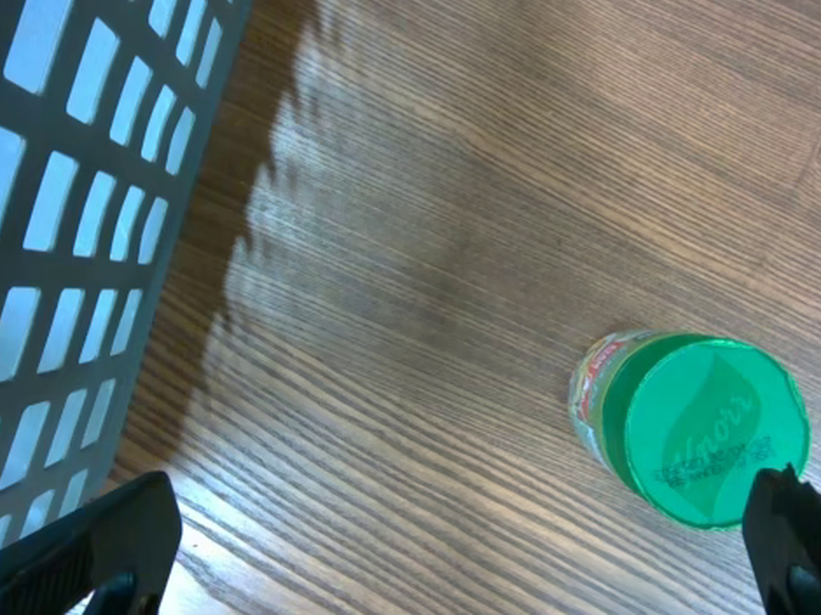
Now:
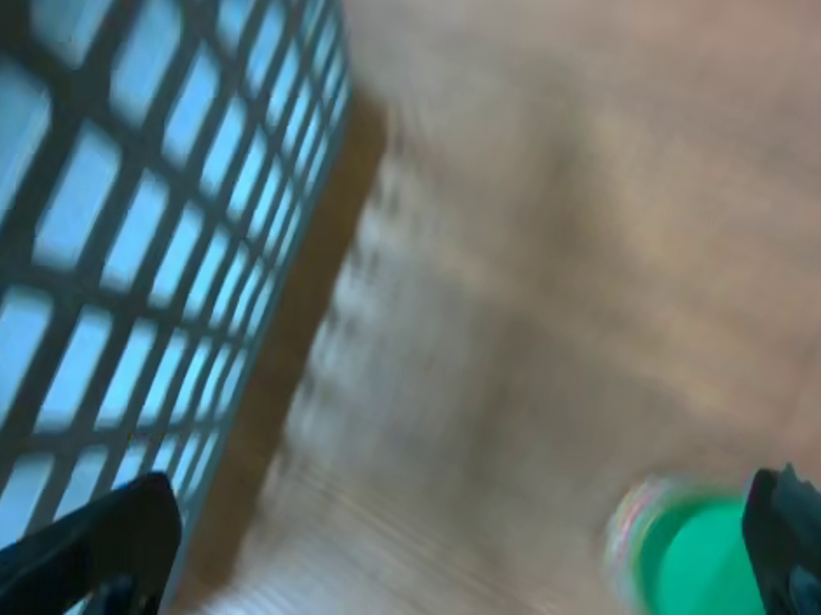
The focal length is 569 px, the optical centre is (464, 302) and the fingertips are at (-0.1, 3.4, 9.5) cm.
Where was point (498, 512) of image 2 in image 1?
[458, 370]
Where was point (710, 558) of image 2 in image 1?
[676, 399]
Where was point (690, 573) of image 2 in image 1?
[658, 414]
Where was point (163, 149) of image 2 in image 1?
out of view
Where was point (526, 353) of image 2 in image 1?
[486, 199]
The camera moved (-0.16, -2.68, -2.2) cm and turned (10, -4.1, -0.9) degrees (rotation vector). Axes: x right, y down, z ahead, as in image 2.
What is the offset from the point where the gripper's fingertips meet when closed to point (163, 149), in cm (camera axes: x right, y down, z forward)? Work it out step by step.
In image 1: out of view, so can't triangulate
Depth ≈ 14.5 cm
Right of the camera = (x - centre x) · depth / focal length = (163 - 464) · 14.5 / 569 = -7.7 cm
Down from the camera = (y - centre y) · depth / focal length = (149 - 302) · 14.5 / 569 = -3.9 cm
From the fingertips = (right, down, depth) - fingertips = (-7.7, -3.9, 14.5) - (-0.1, 3.4, 9.5) = (-7.6, -7.3, 5.0) cm
If I closed now, would that point be between the fingertips? no
